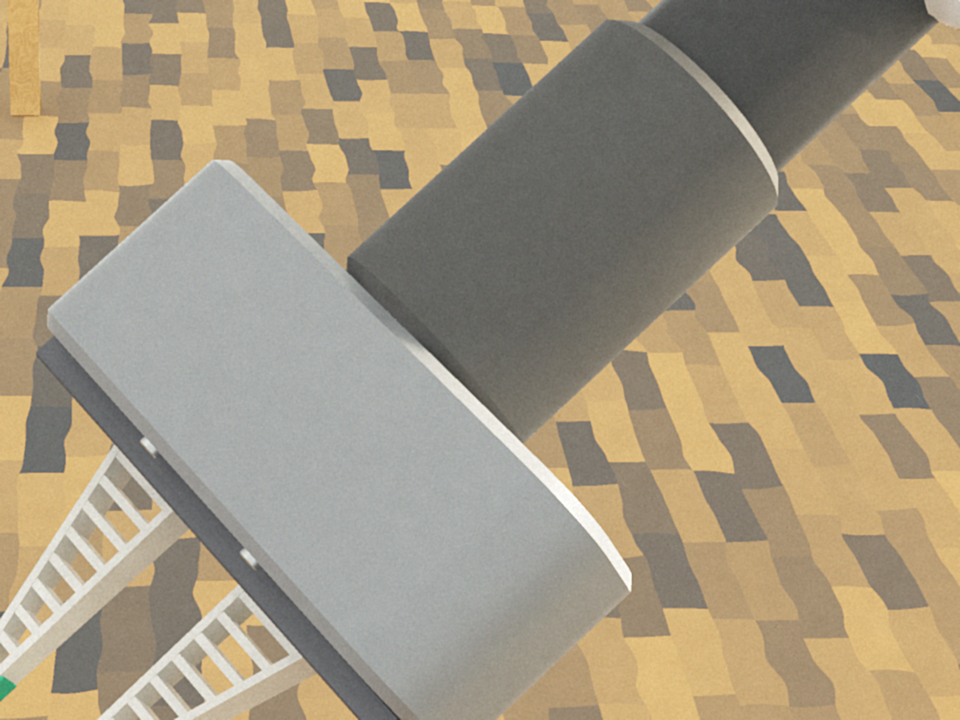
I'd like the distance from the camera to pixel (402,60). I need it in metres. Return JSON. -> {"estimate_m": 4.13}
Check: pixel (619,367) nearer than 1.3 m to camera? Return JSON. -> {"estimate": false}
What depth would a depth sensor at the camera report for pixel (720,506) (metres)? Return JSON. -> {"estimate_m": 2.77}
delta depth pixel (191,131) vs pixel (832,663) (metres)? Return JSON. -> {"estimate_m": 1.28}
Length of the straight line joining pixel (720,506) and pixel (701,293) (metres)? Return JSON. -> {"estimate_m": 0.60}
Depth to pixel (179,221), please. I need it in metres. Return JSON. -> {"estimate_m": 0.49}
